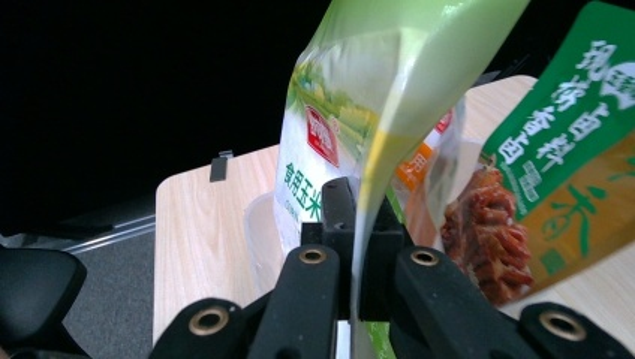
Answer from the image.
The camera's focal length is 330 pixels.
The difference in camera distance, the spot at pixel (471, 133) minus the spot at pixel (511, 265), is 0.22 metres.
The photo places the spot at pixel (530, 292) at a depth of 0.21 metres.
Measured from the camera, the spot at pixel (177, 338) is 0.05 metres away.
Of the spot at pixel (45, 287) and the spot at pixel (225, 18), the one nearer the lens is the spot at pixel (45, 287).
The camera's distance to the spot at pixel (577, 196) comes out to 0.20 metres.
The spot at pixel (511, 265) and the spot at pixel (577, 196) sit about 0.06 metres from each other.
The distance from the spot at pixel (225, 18) to the spot at pixel (177, 338) is 0.87 metres.
